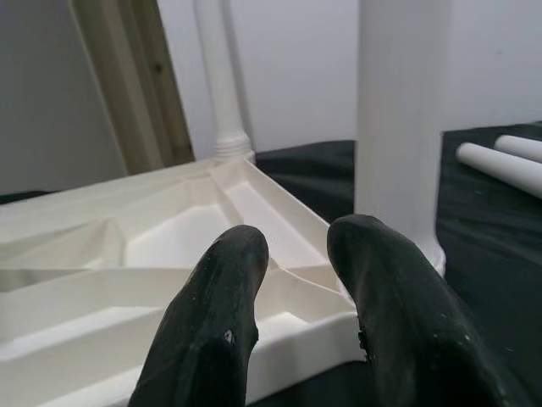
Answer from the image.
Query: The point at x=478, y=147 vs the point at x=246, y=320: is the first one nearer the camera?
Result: no
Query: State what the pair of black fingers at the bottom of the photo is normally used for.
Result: They are normally used for grasping and holding objects.
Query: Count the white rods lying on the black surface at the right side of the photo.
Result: There are two white rods lying there.
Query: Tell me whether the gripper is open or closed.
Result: The gripper is open.
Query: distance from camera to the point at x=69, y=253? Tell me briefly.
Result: Looking through the camera, the point at x=69, y=253 is about 296 millimetres away.
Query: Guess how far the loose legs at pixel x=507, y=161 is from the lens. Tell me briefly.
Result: From the lens, the loose legs at pixel x=507, y=161 is about 355 millimetres away.
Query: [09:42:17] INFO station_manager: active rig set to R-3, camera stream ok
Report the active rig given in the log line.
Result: The active rig is R-3.
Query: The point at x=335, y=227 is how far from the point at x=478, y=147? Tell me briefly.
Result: Straight-line distance, the point at x=478, y=147 to the point at x=335, y=227: 390 millimetres.
